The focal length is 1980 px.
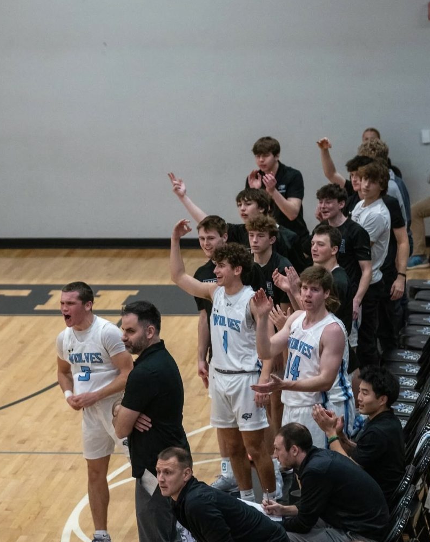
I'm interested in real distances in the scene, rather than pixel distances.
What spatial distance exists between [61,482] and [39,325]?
22.7 ft

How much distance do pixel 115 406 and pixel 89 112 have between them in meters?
15.1

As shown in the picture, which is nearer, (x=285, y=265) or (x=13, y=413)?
(x=285, y=265)

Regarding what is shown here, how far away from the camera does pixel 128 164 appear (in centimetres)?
2595

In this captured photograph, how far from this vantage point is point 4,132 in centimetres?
2622

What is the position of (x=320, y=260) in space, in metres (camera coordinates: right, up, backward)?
(0.67, 0.07, -12.56)

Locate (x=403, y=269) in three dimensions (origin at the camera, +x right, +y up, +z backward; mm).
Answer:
(1526, 9, -15993)

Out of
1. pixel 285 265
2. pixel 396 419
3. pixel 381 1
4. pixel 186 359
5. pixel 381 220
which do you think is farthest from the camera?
pixel 381 1

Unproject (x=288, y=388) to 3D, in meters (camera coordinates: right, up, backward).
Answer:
(0.40, -0.64, -10.76)

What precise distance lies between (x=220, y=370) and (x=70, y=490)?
6.68ft

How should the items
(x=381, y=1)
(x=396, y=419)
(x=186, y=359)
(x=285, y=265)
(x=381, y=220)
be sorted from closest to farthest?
(x=396, y=419) < (x=285, y=265) < (x=381, y=220) < (x=186, y=359) < (x=381, y=1)

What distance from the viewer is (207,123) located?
2553cm

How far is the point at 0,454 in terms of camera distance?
1485cm

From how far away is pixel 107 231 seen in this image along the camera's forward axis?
26.3m

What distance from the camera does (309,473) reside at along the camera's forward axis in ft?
30.9

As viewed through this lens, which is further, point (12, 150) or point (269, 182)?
point (12, 150)

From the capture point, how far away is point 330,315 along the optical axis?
441 inches

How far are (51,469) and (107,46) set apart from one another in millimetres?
11970

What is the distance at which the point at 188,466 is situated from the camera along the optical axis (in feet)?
29.6

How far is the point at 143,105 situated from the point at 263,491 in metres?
13.3

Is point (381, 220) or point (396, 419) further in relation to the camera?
point (381, 220)

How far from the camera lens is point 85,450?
11.9m

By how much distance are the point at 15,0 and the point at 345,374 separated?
15.1 m
